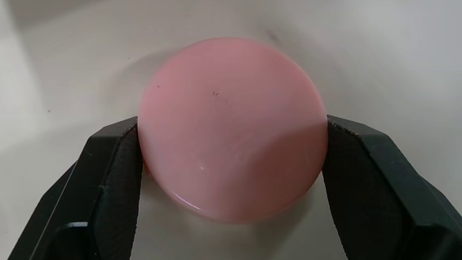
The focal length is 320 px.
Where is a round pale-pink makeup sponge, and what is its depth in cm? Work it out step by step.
Location: (232, 125)
Edge pixels: (138, 130), (326, 130)
Size in the image = 326 - 138 = 188 px
Physical size ≈ 5.3 cm
Distance = focal length * physical size / size in the image = 320 * 5.3 / 188 = 9.0 cm
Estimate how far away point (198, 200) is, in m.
0.08
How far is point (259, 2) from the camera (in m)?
0.13
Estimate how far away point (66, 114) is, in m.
0.11
